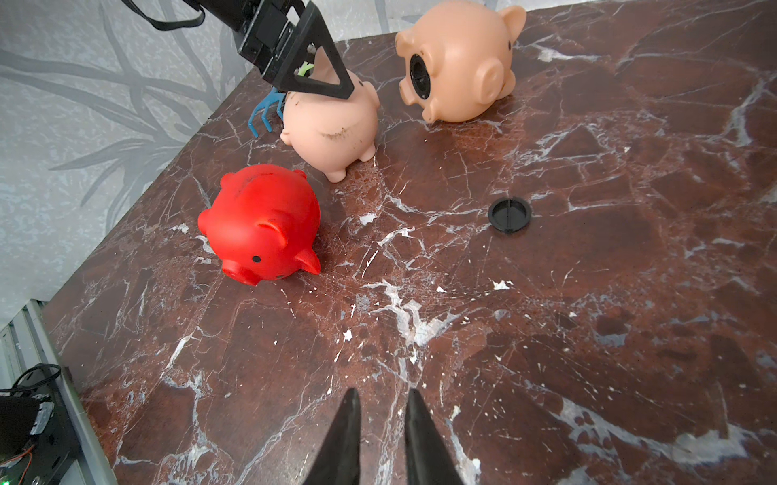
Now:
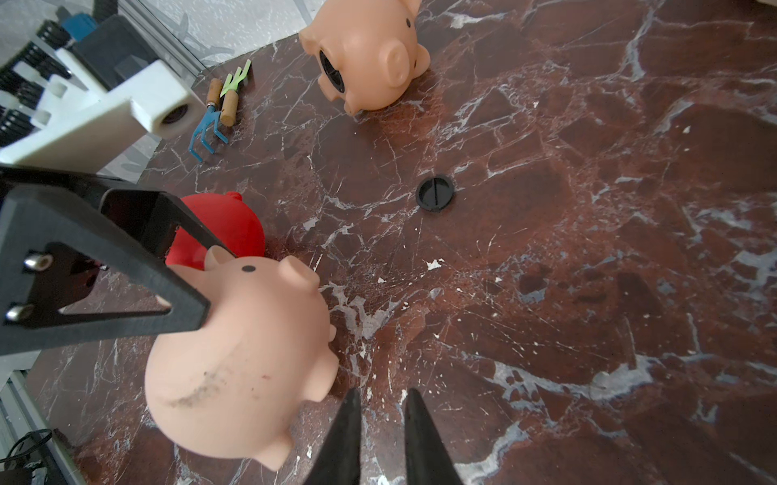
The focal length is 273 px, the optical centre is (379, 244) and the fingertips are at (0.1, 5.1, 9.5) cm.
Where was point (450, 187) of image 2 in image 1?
[527, 212]
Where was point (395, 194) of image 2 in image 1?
[464, 207]
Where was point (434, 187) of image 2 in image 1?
[508, 208]
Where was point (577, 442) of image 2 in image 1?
out of view
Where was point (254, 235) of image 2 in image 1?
[312, 214]
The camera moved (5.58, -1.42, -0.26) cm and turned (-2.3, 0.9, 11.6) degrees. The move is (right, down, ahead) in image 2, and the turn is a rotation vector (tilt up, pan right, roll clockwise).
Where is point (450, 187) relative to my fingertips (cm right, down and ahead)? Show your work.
Match in image 1: (527, 212)
Lens distortion: small
Without the rotation = (527, 212) rotated by (2.3, -0.9, -11.6) degrees = (512, 172)
Disparity in x = 512 − 450 = 62 px
Pixels from centre = 512 − 379 = 133 px
Depth = (focal length × move right − pixels from centre × move ahead) ÷ disparity = (273 × 5.58 − 133 × (-0.26)) ÷ 62 = (1523.34 − (-34.58)) ÷ 62 = 1557.92 ÷ 62 = 25.1 cm
Right of the camera ≈ 6.5 cm
Down from the camera ≈ -4.9 cm
From the fingertips = (right, down, depth) − fingertips = (6.5, -4.9, 25.1) − (0.1, 5.1, 9.5) = (6.4, -10.0, 15.6) cm
Between the fingers? no
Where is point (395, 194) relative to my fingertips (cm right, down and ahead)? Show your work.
Match in image 1: (464, 207)
Lens distortion: small
Without the rotation = (464, 207) rotated by (2.3, -0.9, -11.6) degrees = (450, 180)
Disparity in x = 450 − 395 = 55 px
Pixels from centre = 450 − 379 = 71 px
Depth = (focal length × move right − pixels from centre × move ahead) ÷ disparity = (273 × 5.58 − 71 × (-0.26)) ÷ 55 = (1523.34 − (-18.46)) ÷ 55 = 1541.8 ÷ 55 = 28.0 cm
Right of the camera ≈ 1.6 cm
Down from the camera ≈ -4.8 cm
From the fingertips = (right, down, depth) − fingertips = (1.6, -4.8, 28.0) − (0.1, 5.1, 9.5) = (1.5, -9.9, 18.5) cm
Between the fingers? no
